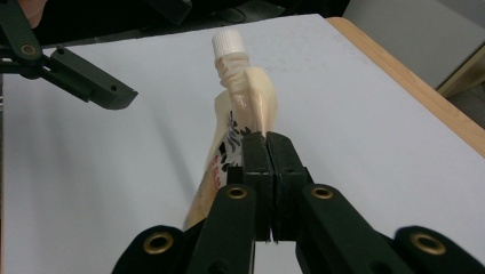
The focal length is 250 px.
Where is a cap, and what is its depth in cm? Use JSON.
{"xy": [228, 43], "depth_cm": 11.3}
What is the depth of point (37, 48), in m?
0.12
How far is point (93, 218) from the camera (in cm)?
21.3
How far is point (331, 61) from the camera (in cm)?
39.6
